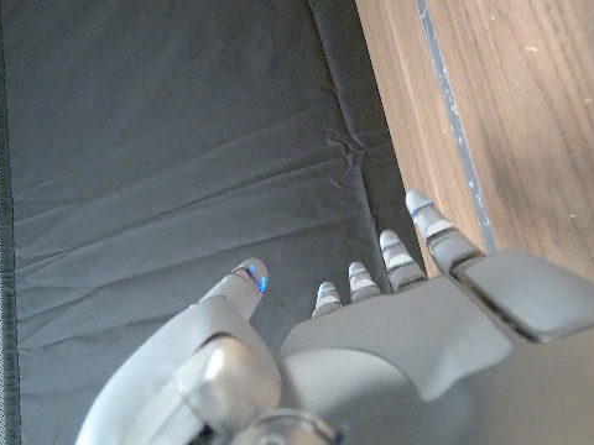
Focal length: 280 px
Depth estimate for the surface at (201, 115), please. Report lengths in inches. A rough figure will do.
23 inches.
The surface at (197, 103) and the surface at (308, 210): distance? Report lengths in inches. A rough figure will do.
13 inches.
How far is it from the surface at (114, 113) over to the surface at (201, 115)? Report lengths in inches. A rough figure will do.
8 inches.
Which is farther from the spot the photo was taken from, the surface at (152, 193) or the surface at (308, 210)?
The surface at (152, 193).
